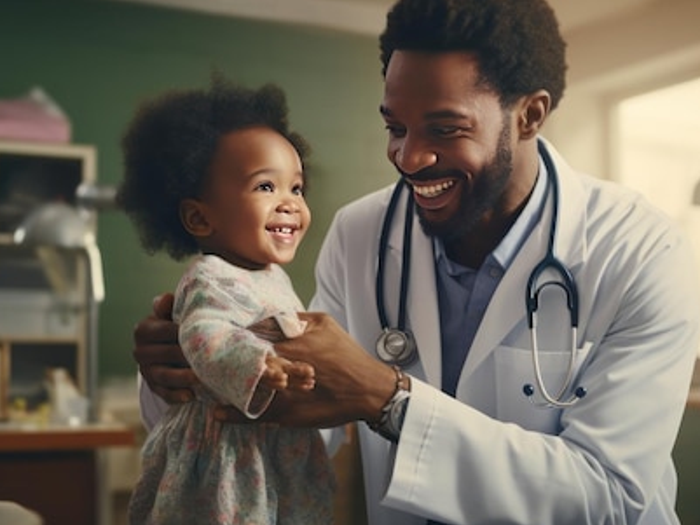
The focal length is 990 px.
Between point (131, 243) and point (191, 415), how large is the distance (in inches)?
125

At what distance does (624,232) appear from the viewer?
1.31 meters

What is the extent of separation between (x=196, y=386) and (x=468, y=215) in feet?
1.38

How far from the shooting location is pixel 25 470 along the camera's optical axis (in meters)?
2.71

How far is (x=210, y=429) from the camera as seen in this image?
113 cm

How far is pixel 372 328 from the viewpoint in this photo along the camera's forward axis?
139 centimetres

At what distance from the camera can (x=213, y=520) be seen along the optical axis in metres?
1.08

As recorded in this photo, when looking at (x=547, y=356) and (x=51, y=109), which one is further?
(x=51, y=109)

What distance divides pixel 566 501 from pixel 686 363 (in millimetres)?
249

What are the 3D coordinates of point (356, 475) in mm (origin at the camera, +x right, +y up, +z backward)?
(25, -768, -3560)

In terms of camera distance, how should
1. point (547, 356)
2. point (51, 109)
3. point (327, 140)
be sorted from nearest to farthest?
point (547, 356) → point (51, 109) → point (327, 140)

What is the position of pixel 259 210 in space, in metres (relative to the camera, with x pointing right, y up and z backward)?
(-0.10, 0.06, -1.13)

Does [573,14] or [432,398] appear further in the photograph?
[573,14]

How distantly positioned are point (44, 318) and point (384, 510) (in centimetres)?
275

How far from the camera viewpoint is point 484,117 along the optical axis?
127cm

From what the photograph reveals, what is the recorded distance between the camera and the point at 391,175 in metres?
4.33

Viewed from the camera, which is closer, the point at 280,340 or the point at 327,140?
the point at 280,340

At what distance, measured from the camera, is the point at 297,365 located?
1003 mm

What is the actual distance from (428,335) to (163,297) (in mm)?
355

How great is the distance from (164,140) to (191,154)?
0.05 meters

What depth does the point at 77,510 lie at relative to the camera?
2719 mm

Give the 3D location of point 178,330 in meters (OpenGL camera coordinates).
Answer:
(-0.20, -0.08, -1.14)

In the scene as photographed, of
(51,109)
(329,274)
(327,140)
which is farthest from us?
(327,140)
